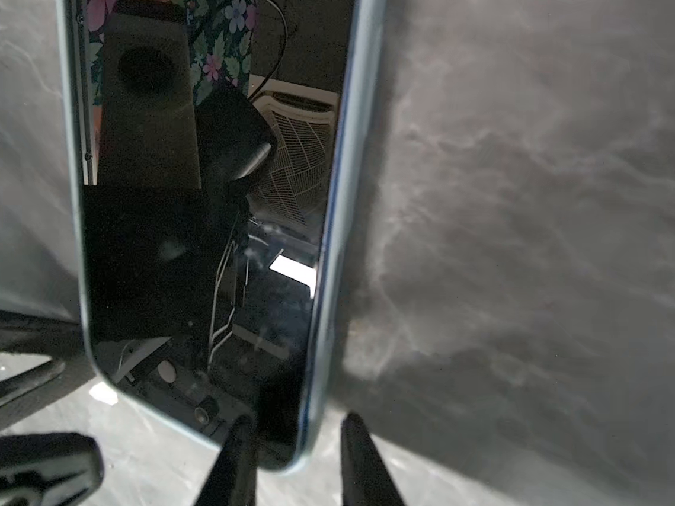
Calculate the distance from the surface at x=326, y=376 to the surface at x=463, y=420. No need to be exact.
Somewhere around 0.03 m.
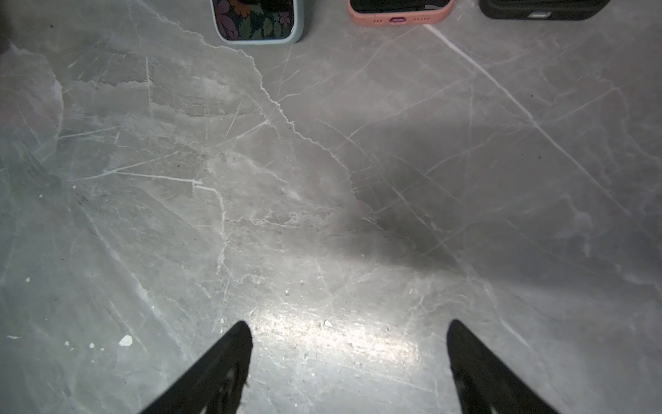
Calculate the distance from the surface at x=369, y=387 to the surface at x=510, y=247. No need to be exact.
Somewhere around 0.13 m.
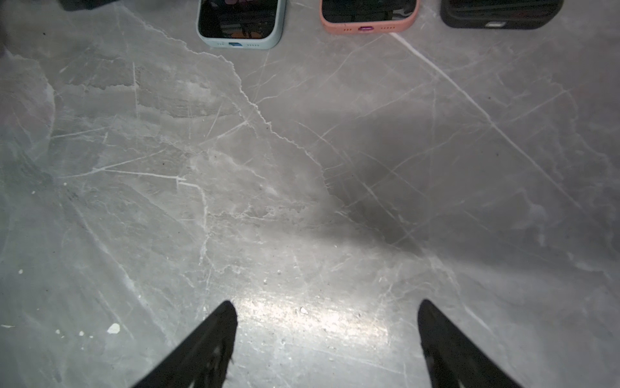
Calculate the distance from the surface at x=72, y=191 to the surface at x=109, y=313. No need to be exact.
Somewhere around 0.11 m.
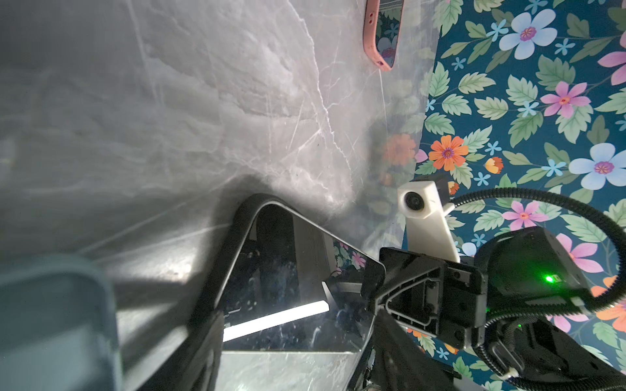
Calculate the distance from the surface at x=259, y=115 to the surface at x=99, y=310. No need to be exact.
Somewhere around 0.09 m.
